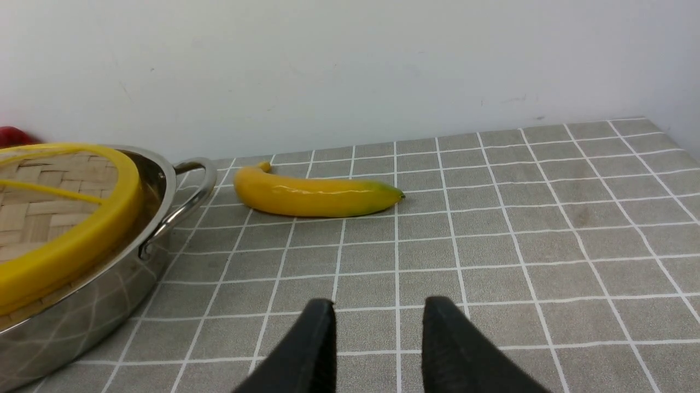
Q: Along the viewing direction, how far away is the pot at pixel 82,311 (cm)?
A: 33.5 cm.
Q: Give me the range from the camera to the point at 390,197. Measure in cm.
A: It's roughly 45.1 cm from the lens.
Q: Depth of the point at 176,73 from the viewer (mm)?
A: 525 mm.
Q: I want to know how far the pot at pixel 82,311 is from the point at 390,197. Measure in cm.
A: roughly 25.5 cm
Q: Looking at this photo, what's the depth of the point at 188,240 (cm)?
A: It's about 46.7 cm away.
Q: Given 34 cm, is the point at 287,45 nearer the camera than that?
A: no
